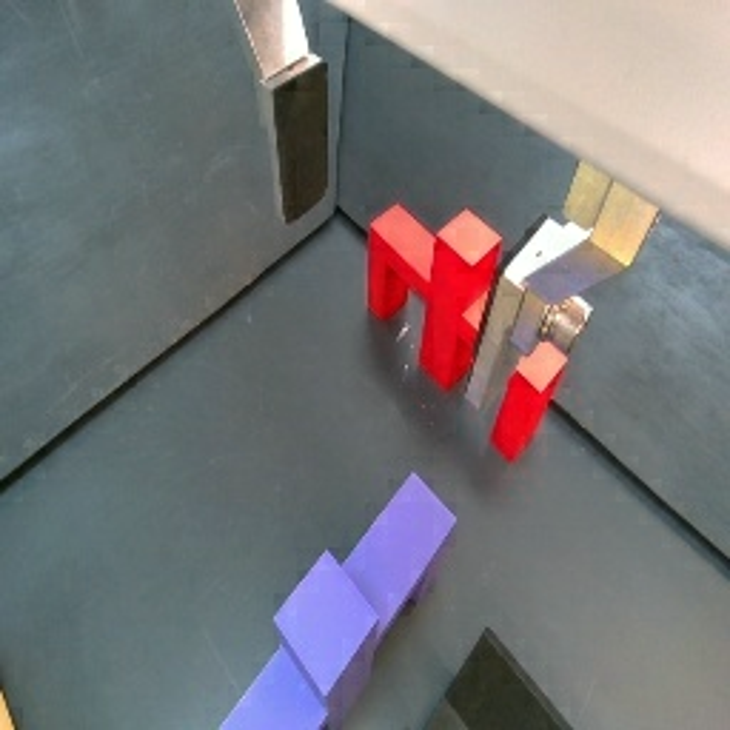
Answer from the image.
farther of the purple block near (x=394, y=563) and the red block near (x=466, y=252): the red block
